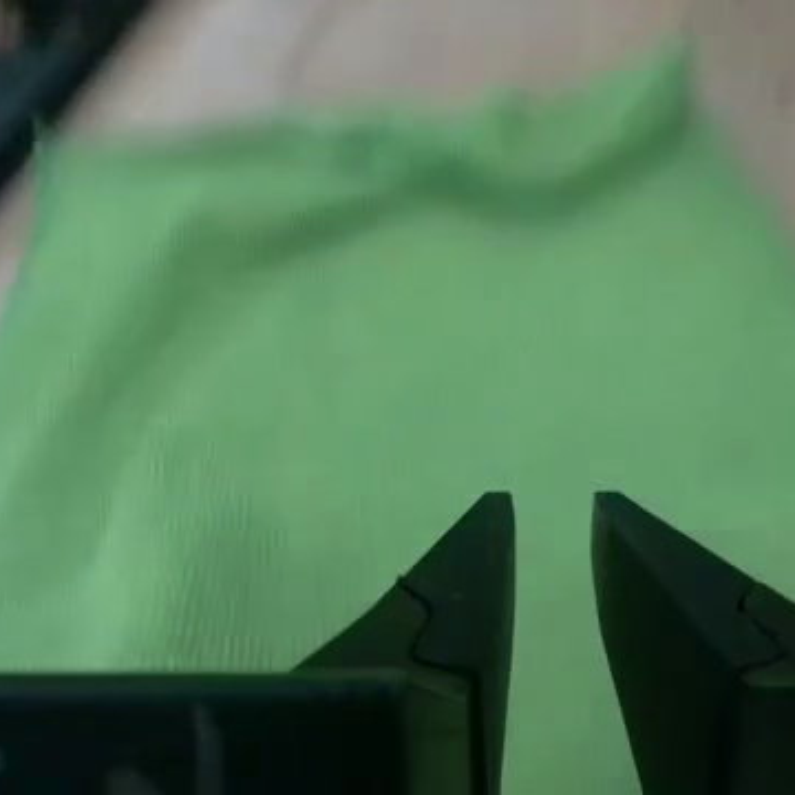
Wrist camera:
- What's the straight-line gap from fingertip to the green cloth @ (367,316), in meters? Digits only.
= 0.153
